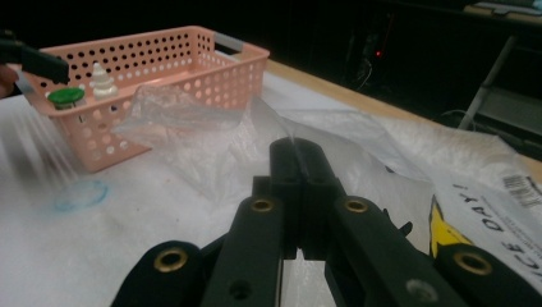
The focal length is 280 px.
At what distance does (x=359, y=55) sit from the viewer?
1888 millimetres

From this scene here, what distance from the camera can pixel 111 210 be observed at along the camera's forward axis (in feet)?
0.872

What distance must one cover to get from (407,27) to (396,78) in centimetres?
32.1

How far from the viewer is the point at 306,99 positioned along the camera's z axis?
0.468 metres

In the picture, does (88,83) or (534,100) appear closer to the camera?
(88,83)

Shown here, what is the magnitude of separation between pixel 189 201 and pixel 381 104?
37.2cm

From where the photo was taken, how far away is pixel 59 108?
32.5 cm

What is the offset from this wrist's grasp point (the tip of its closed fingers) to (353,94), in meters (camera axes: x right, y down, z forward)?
(0.147, -0.118, 0.407)

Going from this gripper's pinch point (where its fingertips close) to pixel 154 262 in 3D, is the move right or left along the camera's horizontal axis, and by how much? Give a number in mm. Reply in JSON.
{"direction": "left", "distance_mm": 32}

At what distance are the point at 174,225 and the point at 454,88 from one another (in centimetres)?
173.8

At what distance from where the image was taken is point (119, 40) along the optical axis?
16.99 inches

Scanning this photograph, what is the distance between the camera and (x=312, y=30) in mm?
1506

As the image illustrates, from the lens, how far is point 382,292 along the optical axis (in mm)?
47

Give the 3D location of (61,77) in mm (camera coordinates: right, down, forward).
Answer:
(-203, -74, 269)

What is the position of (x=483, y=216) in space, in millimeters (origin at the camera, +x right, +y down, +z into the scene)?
(202, 60, 261)

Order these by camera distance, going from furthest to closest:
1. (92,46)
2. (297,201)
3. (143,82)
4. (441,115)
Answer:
(441,115), (143,82), (92,46), (297,201)

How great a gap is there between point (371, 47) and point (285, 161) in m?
2.055

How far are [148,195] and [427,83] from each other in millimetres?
1826

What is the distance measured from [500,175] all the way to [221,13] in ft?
4.070

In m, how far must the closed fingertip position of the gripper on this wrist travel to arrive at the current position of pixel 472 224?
0.236

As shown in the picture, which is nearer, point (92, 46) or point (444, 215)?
point (444, 215)

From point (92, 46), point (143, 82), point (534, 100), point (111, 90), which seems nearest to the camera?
point (111, 90)

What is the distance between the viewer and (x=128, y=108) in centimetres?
29.0

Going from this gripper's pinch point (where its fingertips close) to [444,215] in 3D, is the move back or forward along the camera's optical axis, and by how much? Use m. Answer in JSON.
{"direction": "forward", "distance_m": 0.150}

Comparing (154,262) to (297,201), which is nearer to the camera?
(154,262)

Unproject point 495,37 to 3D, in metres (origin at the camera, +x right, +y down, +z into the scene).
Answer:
(1.059, -0.545, 1.298)

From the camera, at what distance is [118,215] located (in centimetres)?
26.1
